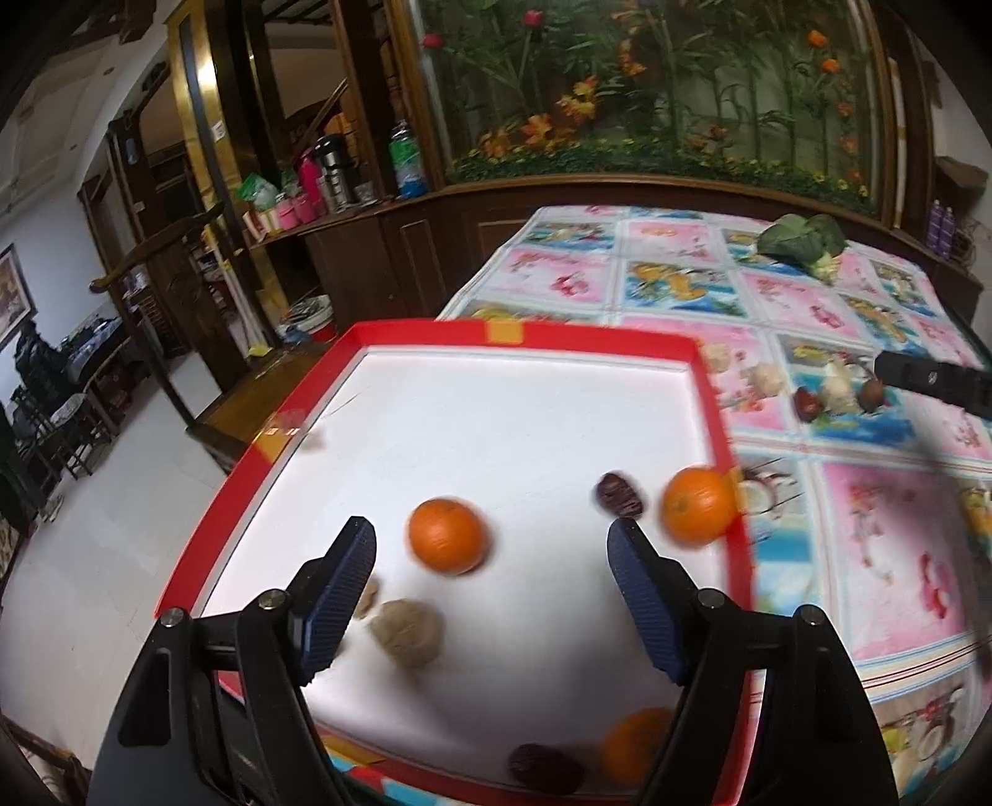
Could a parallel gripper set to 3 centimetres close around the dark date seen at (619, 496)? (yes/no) yes
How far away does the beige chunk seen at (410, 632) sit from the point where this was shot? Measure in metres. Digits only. 0.128
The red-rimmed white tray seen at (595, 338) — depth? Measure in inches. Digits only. 9.9
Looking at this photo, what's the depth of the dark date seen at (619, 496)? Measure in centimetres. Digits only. 16.2
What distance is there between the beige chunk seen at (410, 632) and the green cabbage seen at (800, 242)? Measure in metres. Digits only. 0.571
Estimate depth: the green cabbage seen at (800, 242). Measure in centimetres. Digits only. 33.6
